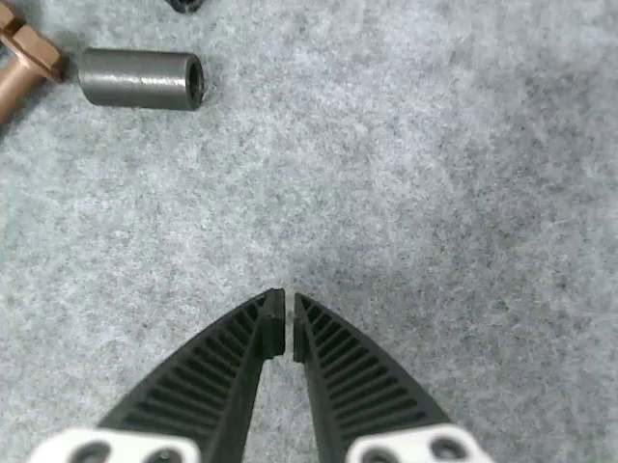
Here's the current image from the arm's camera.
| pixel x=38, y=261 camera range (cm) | 14.3 |
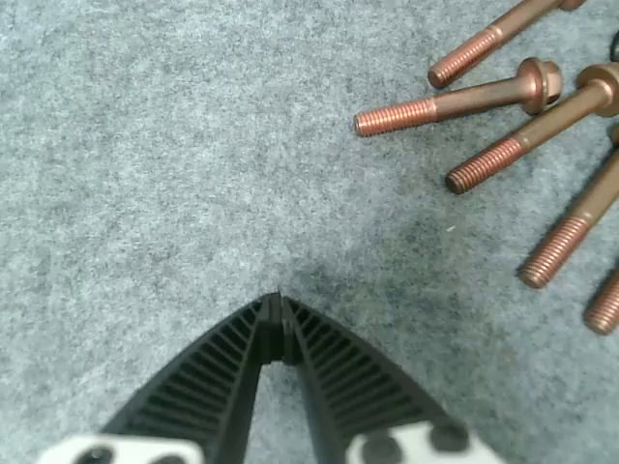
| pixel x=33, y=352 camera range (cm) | 15.1 |
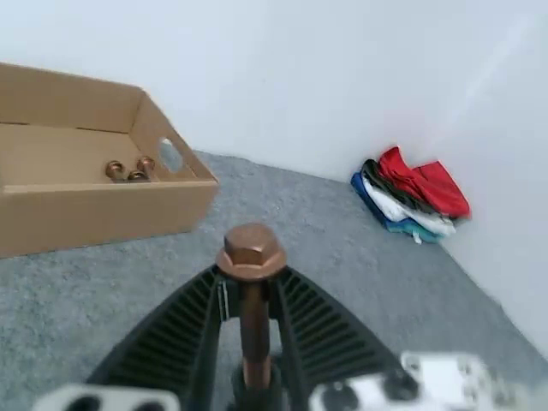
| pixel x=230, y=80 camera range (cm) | 52.5 |
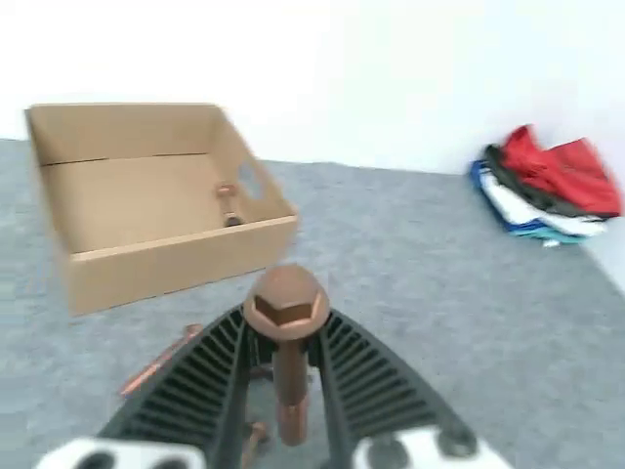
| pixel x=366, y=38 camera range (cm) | 49.8 |
